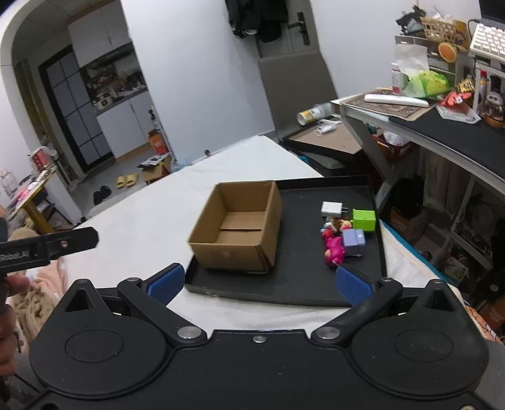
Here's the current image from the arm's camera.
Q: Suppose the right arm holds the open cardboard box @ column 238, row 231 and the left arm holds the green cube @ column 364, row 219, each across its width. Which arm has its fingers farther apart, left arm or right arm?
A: right arm
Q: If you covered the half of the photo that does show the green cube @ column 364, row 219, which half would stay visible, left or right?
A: left
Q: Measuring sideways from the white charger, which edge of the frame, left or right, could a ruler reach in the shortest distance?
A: right
